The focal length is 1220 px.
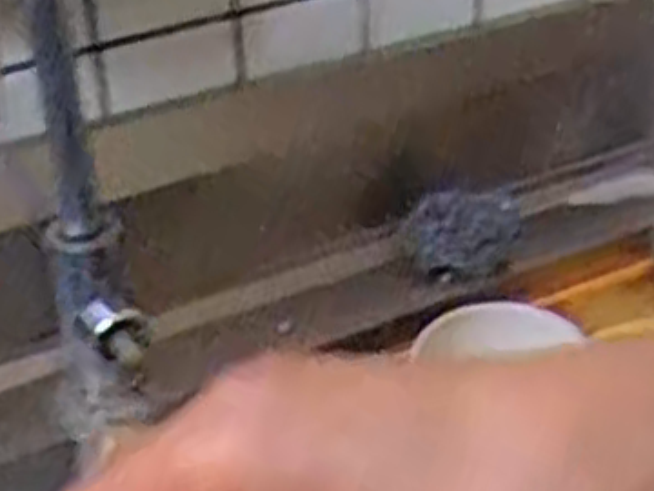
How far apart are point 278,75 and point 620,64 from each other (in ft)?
0.983

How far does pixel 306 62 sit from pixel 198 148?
0.097 metres

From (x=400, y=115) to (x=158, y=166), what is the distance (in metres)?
0.181

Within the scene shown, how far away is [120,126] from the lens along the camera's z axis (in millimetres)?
841

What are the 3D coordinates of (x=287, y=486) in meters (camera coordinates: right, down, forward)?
(-0.007, 0.046, 0.236)

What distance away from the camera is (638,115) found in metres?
0.999

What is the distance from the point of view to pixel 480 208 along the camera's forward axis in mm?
855

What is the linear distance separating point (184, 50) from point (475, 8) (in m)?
0.227

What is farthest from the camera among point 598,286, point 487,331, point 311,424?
point 598,286

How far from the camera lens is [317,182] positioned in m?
0.913

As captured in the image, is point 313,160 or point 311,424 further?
point 313,160

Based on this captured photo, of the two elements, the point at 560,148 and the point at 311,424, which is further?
the point at 560,148

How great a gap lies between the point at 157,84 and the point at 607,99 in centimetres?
37.6

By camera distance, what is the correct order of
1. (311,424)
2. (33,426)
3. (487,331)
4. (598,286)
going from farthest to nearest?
(598,286) > (487,331) > (33,426) > (311,424)

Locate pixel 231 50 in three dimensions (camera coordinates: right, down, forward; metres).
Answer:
(-0.065, -0.133, 0.824)

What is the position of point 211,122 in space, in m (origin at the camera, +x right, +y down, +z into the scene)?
(-0.081, -0.086, 0.850)

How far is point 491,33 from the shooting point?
0.910 metres

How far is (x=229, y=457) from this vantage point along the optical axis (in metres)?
0.237

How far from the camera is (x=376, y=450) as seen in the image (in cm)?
23.4

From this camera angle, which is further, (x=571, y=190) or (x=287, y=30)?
(x=571, y=190)

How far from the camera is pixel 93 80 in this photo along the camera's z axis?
81.4 centimetres

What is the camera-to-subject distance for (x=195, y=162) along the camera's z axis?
2.853 feet

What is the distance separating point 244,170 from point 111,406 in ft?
0.747
